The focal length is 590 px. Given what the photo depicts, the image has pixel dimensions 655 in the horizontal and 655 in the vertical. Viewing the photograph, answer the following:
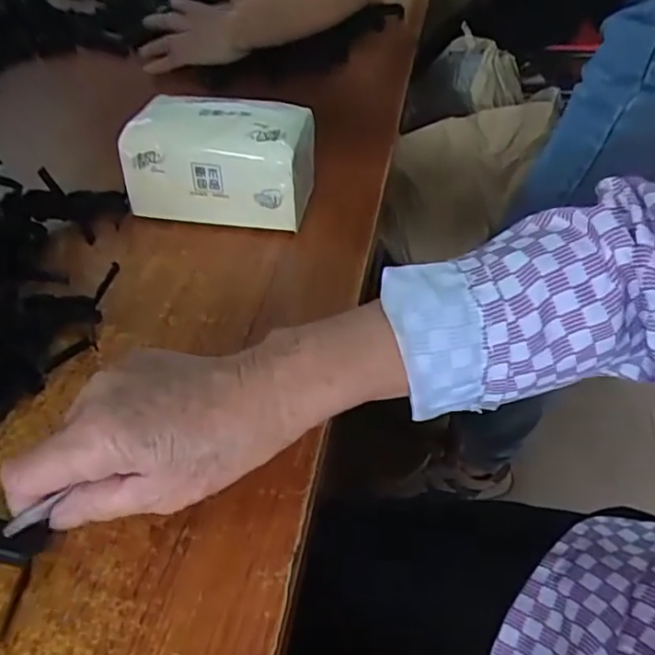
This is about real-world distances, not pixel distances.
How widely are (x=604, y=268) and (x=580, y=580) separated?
19.4 centimetres

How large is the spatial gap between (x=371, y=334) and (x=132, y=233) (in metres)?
0.268

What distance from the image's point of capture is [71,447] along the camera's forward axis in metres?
0.244

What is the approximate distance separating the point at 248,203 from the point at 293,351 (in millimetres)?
208

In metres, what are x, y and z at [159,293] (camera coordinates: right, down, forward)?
(-0.117, -0.024, 0.414)

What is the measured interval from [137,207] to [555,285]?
0.328 meters

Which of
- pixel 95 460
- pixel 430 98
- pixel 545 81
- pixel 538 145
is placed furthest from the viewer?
pixel 545 81

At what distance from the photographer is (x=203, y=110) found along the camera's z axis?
446mm

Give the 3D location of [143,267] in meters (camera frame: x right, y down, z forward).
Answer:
(-0.137, -0.045, 0.442)

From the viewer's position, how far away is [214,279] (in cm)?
42.3

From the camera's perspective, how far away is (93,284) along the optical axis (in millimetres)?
425

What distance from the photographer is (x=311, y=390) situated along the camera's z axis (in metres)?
0.267

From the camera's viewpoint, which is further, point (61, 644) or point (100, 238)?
point (100, 238)

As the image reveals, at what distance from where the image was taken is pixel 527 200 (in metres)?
0.672

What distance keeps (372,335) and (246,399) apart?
0.216ft

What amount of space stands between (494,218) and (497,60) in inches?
8.35

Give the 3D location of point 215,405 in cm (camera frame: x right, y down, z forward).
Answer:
(-4.9, 3.4, 25.9)

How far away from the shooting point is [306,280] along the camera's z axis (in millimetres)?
459

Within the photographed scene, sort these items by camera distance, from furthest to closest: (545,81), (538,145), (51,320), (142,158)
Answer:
(545,81) > (538,145) > (142,158) > (51,320)

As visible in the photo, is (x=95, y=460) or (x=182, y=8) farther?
(x=182, y=8)

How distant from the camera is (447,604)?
48.7 cm

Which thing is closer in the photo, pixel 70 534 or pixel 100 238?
pixel 70 534

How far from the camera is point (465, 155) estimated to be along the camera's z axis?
71.9 centimetres
